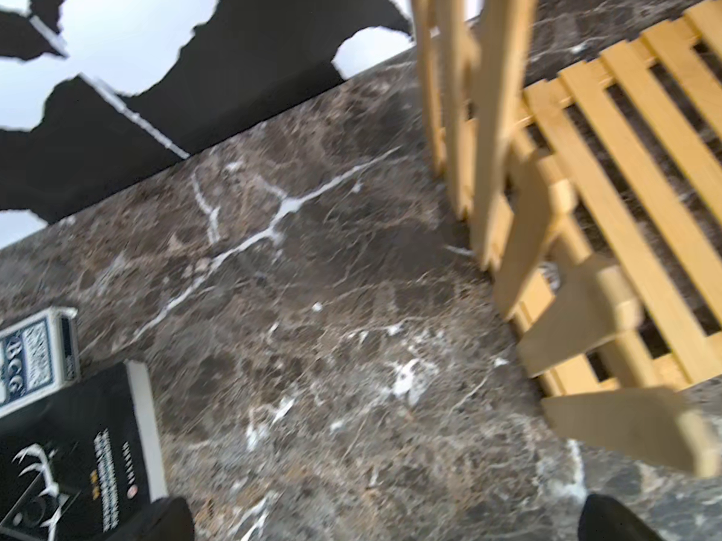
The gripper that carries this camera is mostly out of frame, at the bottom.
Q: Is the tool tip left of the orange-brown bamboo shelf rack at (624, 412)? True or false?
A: true
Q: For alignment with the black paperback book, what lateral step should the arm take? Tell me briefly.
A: Roughly 266 mm left for the black paperback book.
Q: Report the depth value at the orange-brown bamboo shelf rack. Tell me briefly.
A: About 132 mm.
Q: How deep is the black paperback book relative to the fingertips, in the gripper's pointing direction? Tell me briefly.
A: 135 mm forward.
